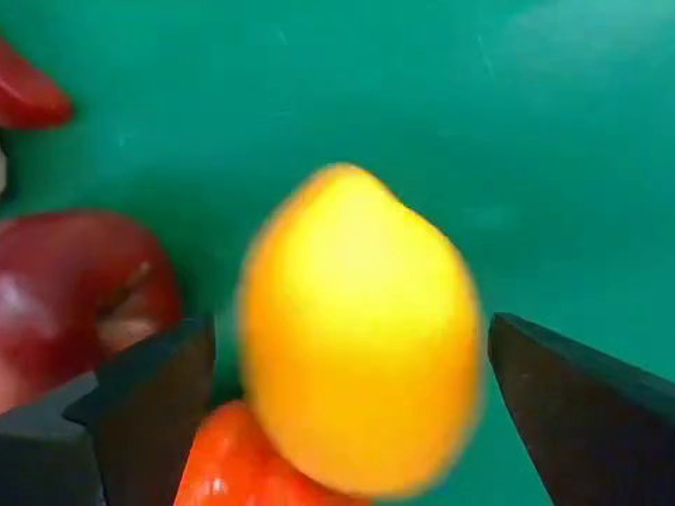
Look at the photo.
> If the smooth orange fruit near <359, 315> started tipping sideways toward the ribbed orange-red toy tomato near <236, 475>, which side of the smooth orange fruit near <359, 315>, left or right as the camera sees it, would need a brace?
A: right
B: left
B
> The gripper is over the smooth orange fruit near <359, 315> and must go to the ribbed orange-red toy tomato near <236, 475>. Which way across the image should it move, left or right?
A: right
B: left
B
